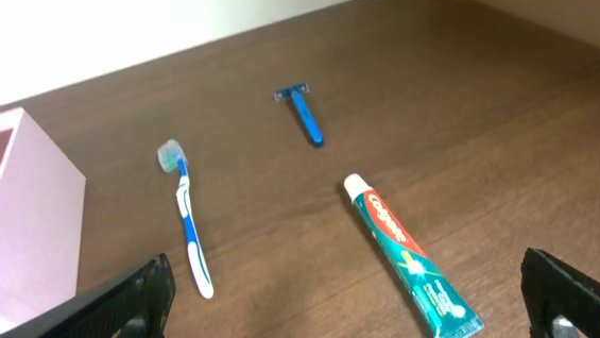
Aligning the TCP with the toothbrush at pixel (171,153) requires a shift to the left.
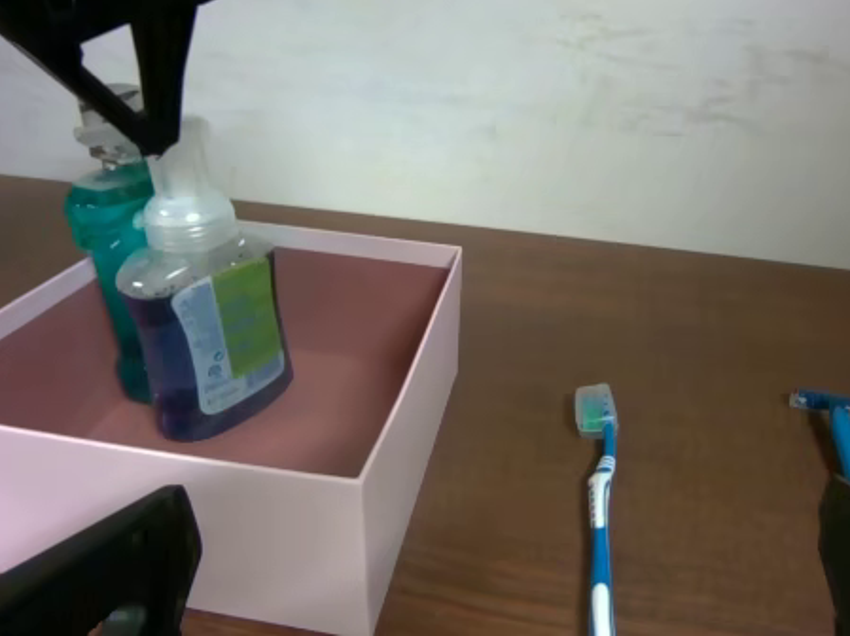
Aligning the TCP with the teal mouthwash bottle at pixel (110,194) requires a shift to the left.
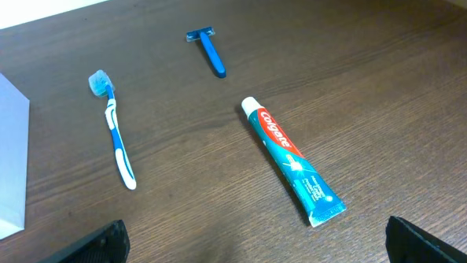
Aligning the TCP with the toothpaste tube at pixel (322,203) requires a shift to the right.
